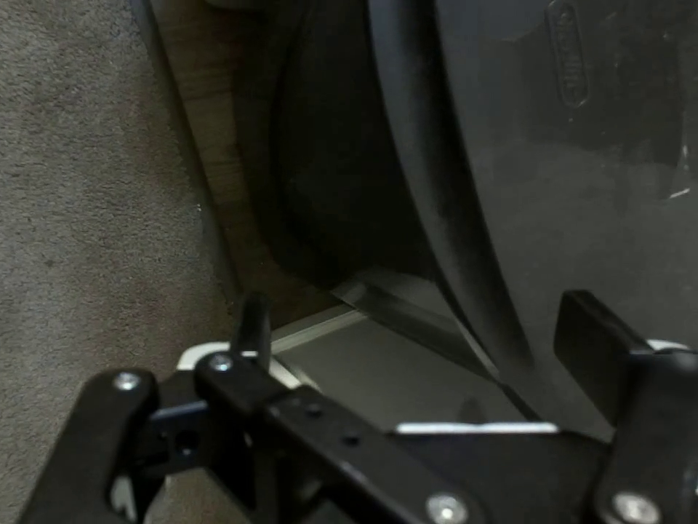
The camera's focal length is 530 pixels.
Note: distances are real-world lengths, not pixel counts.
The distance from the spot at pixel column 48, row 251 to the spot at pixel column 606, row 86 is 25.9 inches.
The range from the camera to the spot at pixel column 622, row 250 is 9.7 inches.
The distance of the spot at pixel column 622, row 250 from the spot at pixel column 209, row 23 is about 25.9 inches.
The spot at pixel column 488, row 266 sits 9.3 inches from the camera.
The spot at pixel column 659, row 136 and the spot at pixel column 209, row 23 differ in depth, and the closer of them is the spot at pixel column 659, row 136.
